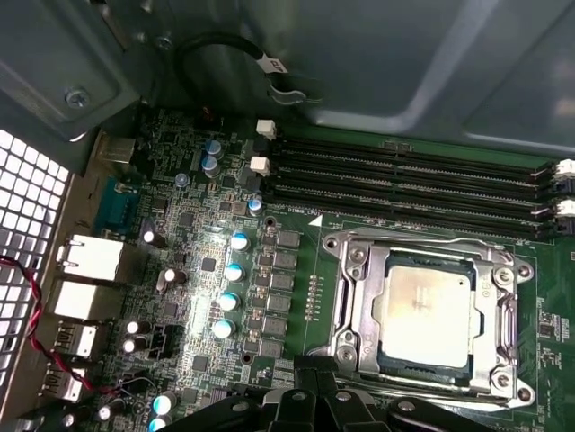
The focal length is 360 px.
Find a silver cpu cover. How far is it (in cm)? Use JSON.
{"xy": [424, 328], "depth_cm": 16.0}
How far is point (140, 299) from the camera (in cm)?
17.3
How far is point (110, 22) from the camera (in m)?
0.117
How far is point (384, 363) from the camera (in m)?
0.160
